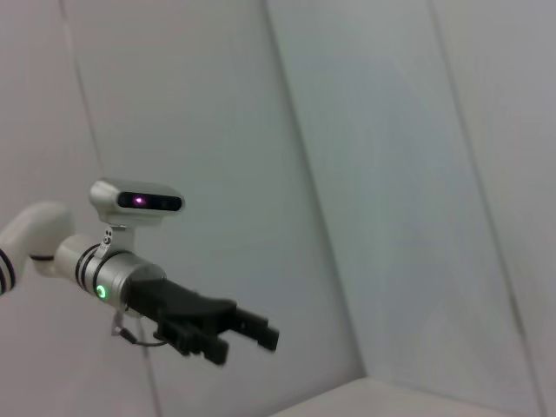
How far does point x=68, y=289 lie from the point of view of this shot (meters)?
Approx. 0.853 m.

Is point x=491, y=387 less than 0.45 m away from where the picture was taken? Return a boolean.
False

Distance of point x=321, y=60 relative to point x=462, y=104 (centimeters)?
Approx. 32.1 cm.

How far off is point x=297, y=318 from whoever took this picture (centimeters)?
Approx. 98.4 cm.

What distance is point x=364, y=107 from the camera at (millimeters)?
Approx. 815 mm.

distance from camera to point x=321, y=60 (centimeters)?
Approx. 89.1 cm.

